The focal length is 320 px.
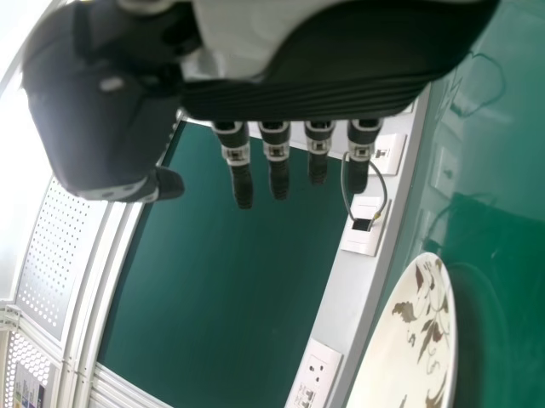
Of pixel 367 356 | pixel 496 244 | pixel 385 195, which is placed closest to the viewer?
pixel 496 244

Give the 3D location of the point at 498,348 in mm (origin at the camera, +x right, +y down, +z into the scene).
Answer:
(86, 63, 110)

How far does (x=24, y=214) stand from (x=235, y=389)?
71.7 cm

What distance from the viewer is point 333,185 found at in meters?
0.647

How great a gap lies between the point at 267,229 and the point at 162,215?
0.236 metres

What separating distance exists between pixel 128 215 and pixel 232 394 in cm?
44.4

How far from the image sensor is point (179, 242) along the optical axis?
638 millimetres

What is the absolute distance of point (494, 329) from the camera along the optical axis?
121 millimetres

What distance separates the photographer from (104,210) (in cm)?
66.2

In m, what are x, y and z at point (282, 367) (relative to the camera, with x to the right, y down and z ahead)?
(-0.027, 0.324, 0.562)

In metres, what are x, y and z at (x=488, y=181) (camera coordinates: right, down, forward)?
(0.129, -0.012, 0.192)

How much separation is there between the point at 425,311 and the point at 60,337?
798 mm

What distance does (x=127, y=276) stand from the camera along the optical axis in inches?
24.65

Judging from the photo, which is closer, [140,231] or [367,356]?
[367,356]

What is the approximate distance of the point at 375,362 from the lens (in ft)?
1.032

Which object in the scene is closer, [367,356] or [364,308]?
[367,356]

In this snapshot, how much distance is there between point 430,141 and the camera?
45.5 cm

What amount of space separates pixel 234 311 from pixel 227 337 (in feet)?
0.181

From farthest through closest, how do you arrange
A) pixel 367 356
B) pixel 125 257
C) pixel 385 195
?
pixel 125 257 → pixel 385 195 → pixel 367 356

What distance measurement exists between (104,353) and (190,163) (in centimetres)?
47.5

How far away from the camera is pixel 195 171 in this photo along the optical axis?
67.5 cm

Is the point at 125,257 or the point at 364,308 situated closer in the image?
the point at 364,308

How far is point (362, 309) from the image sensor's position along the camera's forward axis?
484 millimetres
